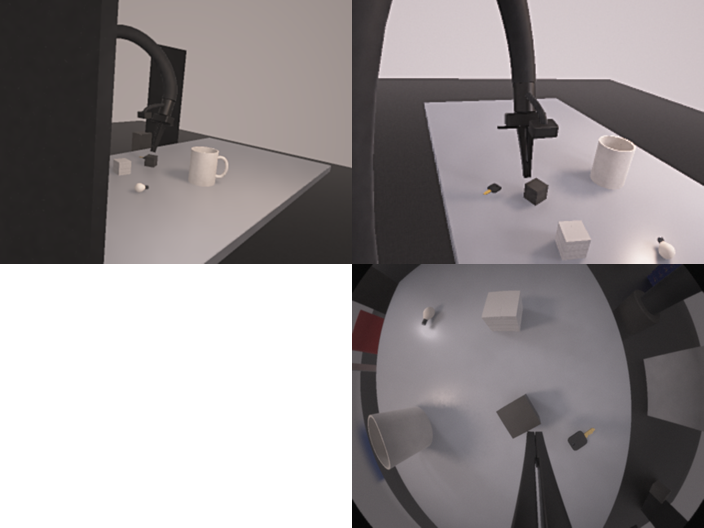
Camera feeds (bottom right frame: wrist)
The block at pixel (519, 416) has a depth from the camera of fourteen centimetres.
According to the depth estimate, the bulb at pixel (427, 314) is sixteen centimetres from the camera.
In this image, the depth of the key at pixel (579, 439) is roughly seventeen centimetres.
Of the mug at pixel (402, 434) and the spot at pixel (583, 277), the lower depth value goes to the mug at pixel (402, 434).
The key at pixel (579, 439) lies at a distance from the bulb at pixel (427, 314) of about thirty-five centimetres.
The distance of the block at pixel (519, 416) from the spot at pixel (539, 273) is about twenty-six centimetres.
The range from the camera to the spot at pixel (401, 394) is nineteen centimetres.
